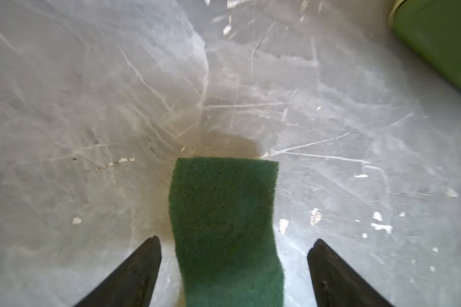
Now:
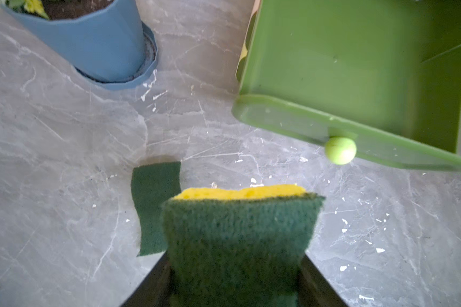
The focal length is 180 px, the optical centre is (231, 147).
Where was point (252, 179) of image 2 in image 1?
[376, 215]
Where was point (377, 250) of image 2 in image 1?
out of view
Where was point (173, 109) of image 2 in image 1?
[265, 42]
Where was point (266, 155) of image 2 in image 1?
[403, 174]
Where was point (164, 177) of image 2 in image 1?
[247, 195]
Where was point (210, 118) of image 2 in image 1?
[327, 80]
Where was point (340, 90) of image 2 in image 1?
out of view
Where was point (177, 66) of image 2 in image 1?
out of view
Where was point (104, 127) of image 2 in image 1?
[114, 41]
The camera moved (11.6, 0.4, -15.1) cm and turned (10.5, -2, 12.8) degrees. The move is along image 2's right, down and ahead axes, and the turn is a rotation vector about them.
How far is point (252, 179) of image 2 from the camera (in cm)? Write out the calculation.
In image 1: (376, 215)
Lens distortion: small
Without the rotation = (376, 215) rotated by (-10.5, 2, -12.8) degrees = (415, 219)
Parallax in x = 415 − 252 = 163 px
Pixels from centre = 415 − 231 = 184 px
Depth = (focal length × move right − pixels from centre × move ahead) / parallax = (180 × 11.6 − 184 × (-15.1)) / 163 = (2088 − (-2778.4)) / 163 = 4866.4 / 163 = 29.9 cm
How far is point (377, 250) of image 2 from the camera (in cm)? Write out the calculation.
In image 1: out of view, so can't triangulate
Depth by eye ≈ 30.6 cm
